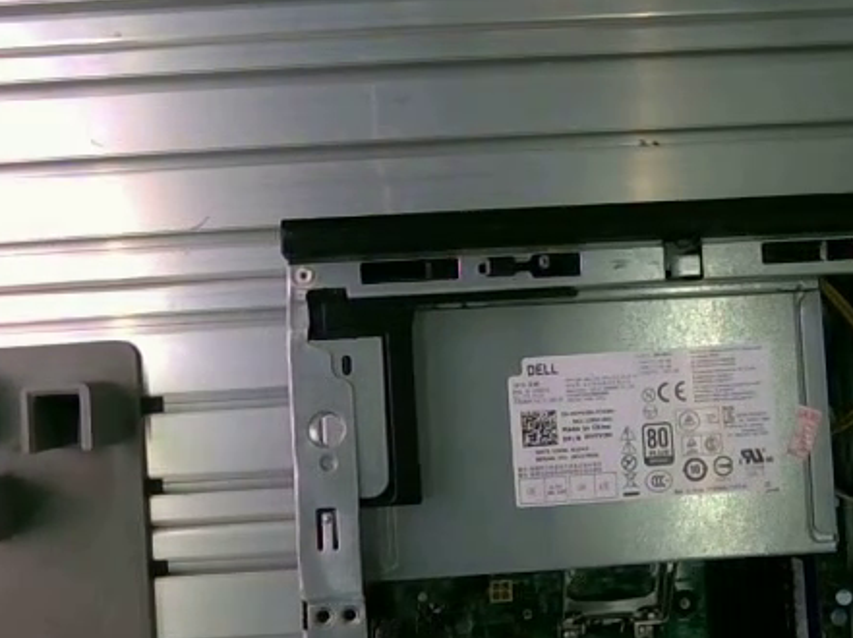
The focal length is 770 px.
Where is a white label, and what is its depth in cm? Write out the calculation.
Pixel: (676, 422)
Edges: (513, 433), (774, 417)
Size in the image = √((774 - 513)² + (433 - 417)²) = 261 px
Physical size ≈ 7.6 cm
Depth = focal length × physical size / size in the image = 770 × 7.6 / 261 = 22.4 cm
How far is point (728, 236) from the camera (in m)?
0.212
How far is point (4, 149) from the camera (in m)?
0.377
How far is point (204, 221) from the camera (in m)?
0.378
